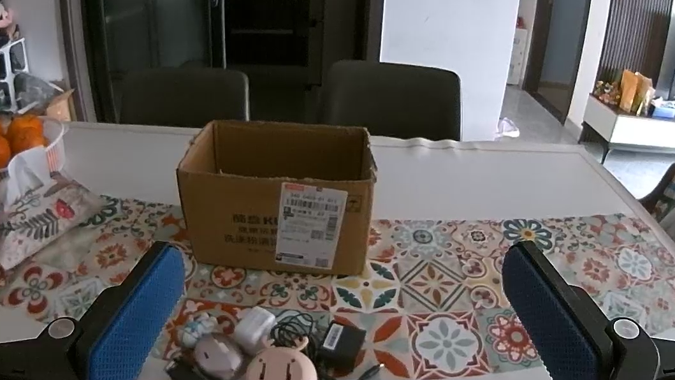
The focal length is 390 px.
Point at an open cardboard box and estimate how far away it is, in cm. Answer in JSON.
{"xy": [276, 199], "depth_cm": 43.9}
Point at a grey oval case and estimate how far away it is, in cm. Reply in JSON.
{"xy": [215, 352], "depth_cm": 34.6}
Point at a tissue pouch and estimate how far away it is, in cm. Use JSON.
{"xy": [37, 218], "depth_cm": 45.9}
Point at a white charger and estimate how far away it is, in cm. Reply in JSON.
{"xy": [254, 324], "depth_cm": 37.0}
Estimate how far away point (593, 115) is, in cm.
244.3
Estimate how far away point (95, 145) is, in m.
0.781
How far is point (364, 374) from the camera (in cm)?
36.1
